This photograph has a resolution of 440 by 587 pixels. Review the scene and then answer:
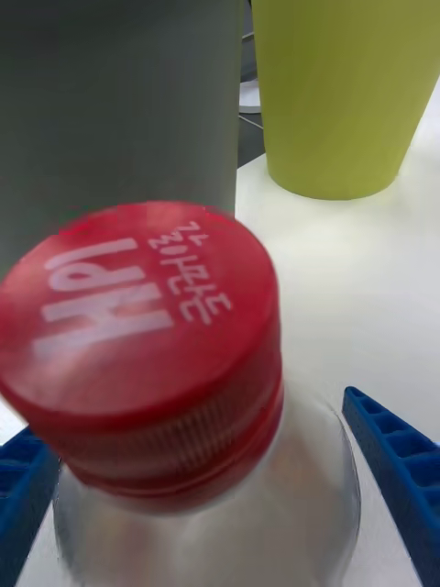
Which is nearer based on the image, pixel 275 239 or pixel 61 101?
pixel 61 101

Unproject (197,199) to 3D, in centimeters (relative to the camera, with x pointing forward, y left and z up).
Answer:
(17.6, 1.0, 4.7)

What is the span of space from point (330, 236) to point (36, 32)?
31.0 cm

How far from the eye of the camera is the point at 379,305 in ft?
0.98

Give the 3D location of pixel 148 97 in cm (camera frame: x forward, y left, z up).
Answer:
(12.7, 2.5, 7.0)

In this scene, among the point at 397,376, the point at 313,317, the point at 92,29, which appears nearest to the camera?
the point at 92,29

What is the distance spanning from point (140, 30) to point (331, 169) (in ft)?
0.99

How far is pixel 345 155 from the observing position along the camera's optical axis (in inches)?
14.13

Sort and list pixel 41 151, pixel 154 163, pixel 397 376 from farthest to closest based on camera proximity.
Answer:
pixel 397 376 → pixel 154 163 → pixel 41 151

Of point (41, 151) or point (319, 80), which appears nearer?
point (41, 151)

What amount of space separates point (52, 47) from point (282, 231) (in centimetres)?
29.6

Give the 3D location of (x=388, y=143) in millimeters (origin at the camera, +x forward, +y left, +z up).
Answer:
(356, -169, 151)

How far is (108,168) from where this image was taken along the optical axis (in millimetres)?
139

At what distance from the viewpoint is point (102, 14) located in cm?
10.3

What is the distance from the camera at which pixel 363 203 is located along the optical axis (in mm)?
396

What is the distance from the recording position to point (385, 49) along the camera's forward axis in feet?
0.93

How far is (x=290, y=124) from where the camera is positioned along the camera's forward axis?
0.36 meters

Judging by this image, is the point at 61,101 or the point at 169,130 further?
the point at 169,130

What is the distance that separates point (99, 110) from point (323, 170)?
305 millimetres

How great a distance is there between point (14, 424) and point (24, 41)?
0.792 ft

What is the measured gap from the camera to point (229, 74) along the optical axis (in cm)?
15.3

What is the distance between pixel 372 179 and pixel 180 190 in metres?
0.30

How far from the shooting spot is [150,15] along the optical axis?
11.0 cm
